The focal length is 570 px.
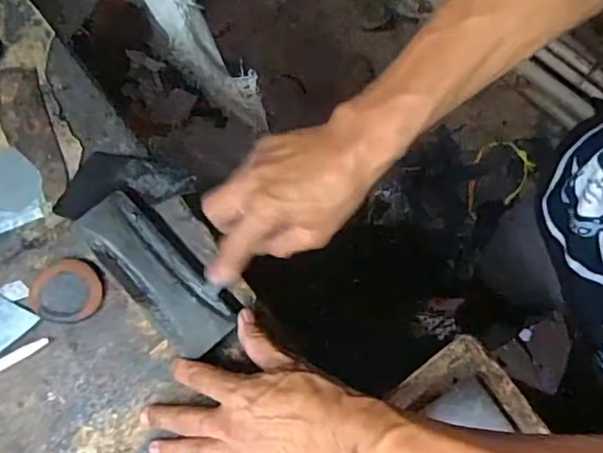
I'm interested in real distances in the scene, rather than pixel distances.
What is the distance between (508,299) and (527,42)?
100.9 cm

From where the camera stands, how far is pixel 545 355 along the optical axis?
126.1cm

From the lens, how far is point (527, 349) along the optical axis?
1.27 m

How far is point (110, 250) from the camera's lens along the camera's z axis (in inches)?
18.24

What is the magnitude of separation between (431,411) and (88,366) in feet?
0.88

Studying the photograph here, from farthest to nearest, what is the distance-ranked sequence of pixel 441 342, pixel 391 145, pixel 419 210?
pixel 419 210 → pixel 441 342 → pixel 391 145

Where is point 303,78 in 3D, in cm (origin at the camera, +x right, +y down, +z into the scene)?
(0.6, -38.5, 147.4)

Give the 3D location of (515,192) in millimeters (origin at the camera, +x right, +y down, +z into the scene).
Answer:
(531, -85, 1384)

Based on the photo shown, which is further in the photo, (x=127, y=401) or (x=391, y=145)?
(x=127, y=401)

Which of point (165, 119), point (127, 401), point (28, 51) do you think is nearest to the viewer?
point (127, 401)

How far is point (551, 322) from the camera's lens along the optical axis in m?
1.26

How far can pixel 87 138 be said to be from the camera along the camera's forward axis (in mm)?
521

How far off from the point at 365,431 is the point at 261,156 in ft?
0.66

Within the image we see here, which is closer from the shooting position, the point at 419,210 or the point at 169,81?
the point at 169,81

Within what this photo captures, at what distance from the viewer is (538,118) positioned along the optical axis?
140.9 cm

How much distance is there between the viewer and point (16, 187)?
20.24 inches

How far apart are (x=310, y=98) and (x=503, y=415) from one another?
1.19 m

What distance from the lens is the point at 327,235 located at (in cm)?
41.7

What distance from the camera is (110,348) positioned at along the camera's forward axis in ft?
1.51

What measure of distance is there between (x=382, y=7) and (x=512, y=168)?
547 mm

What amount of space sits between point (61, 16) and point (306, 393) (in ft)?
1.83

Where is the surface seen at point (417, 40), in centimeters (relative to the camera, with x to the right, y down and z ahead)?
(8.1, -12.9, 39.2)

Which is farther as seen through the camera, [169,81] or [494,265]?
[494,265]
